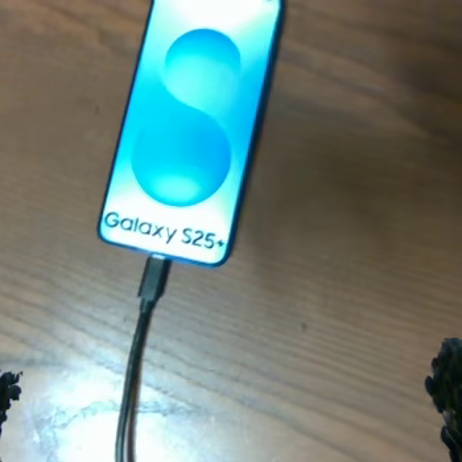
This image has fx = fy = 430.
how much to move the arm left or right and up or down so it lines up with the phone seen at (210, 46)

0.2 cm to the right / 6.8 cm up

Project the fingertip-to-phone vector onto the approach axis: how long is it?

around 18.9 cm

